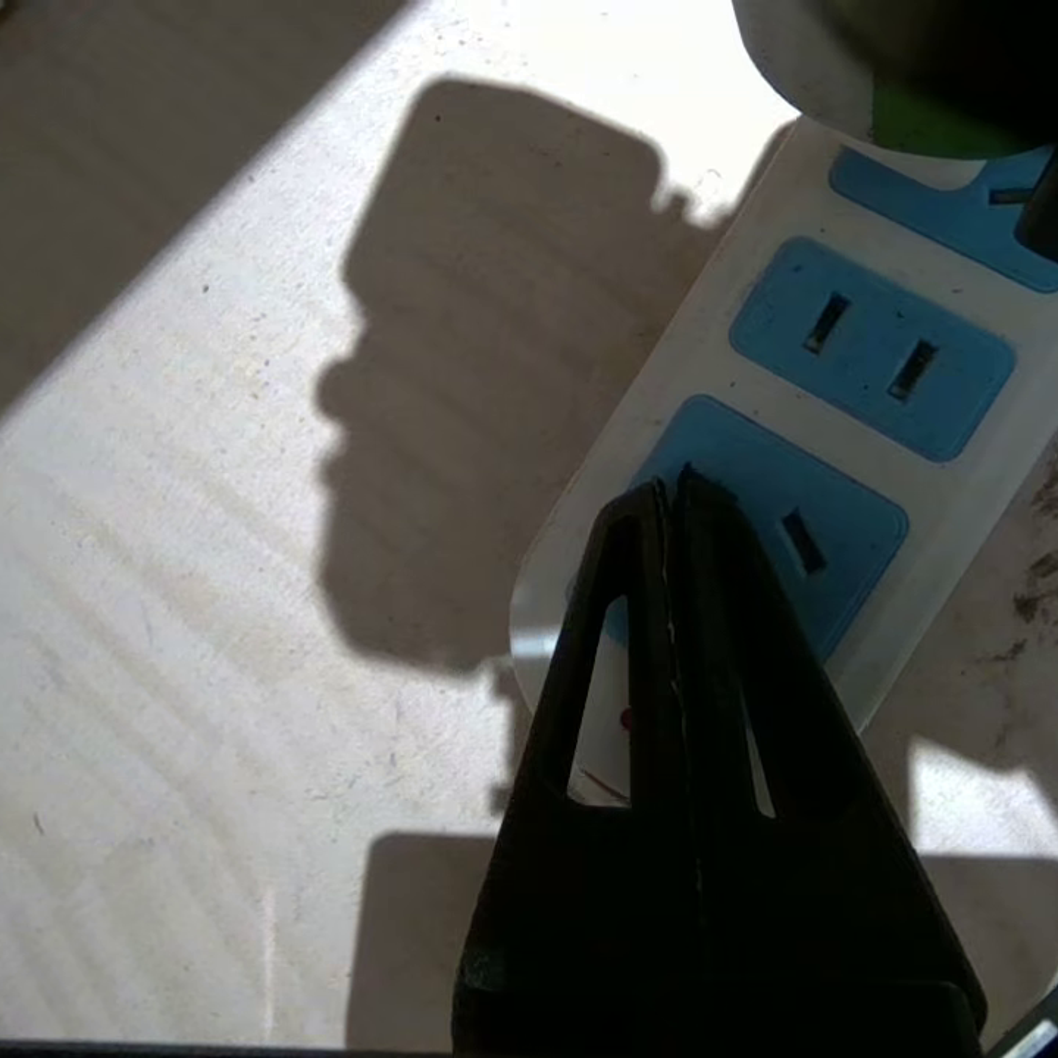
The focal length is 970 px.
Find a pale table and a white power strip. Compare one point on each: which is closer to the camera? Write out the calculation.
Pale table: pixel (85, 616), depth ≈ 18.3 cm
White power strip: pixel (954, 487), depth ≈ 12.3 cm
Compare the depths: 12.3 < 18.3
Closer to the camera: white power strip
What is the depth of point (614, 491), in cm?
13.4
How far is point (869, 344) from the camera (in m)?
0.127
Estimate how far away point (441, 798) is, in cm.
16.9
